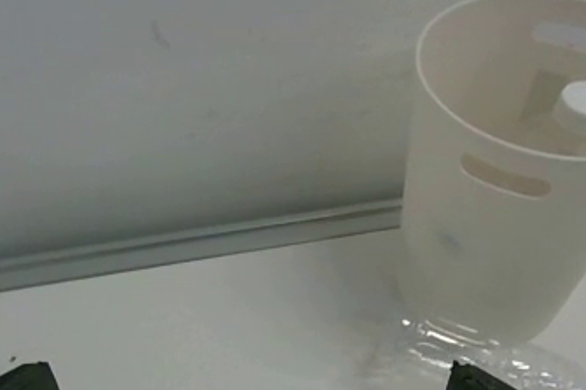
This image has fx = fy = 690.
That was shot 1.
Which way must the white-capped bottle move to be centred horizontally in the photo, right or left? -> left
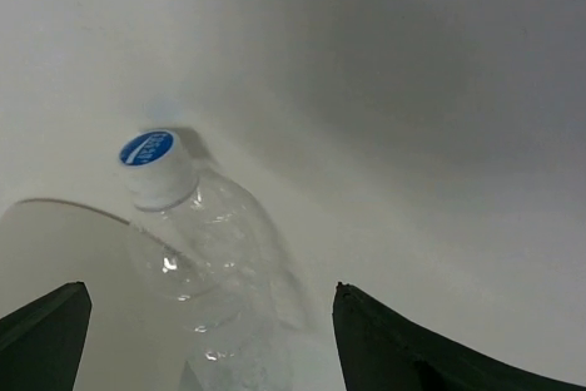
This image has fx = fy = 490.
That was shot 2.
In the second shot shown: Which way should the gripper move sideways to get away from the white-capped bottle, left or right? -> right
